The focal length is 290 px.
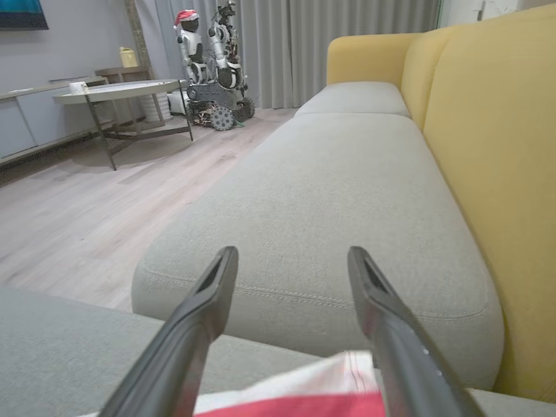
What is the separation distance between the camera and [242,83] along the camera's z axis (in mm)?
2708

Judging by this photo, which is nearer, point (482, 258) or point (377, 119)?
point (482, 258)

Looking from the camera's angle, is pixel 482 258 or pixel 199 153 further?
pixel 199 153

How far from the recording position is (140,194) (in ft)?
4.973

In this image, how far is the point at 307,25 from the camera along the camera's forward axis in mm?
2927

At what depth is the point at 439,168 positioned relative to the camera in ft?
2.582

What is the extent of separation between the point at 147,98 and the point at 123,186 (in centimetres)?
161.6

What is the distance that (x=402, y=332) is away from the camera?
6.8 centimetres

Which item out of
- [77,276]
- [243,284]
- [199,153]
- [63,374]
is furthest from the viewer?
[199,153]

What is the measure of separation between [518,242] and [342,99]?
1.431m

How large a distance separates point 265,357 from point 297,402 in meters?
0.072

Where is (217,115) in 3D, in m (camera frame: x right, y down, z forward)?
(-0.518, -0.797, 2.560)

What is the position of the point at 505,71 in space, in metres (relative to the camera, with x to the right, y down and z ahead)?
(0.384, -0.232, 0.474)

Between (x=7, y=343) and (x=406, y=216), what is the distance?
1.859 feet

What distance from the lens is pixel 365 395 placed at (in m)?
0.218

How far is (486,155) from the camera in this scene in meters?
0.492

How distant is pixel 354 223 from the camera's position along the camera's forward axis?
472 millimetres

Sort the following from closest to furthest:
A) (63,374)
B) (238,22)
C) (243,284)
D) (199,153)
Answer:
(63,374), (243,284), (199,153), (238,22)

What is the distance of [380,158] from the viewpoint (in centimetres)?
74.3

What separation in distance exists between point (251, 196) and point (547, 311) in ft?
1.561

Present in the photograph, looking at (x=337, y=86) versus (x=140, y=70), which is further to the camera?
(x=140, y=70)

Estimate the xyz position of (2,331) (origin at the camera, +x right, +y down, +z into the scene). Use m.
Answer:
(-0.310, 0.138, 0.310)

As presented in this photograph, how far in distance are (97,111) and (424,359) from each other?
2.838 meters
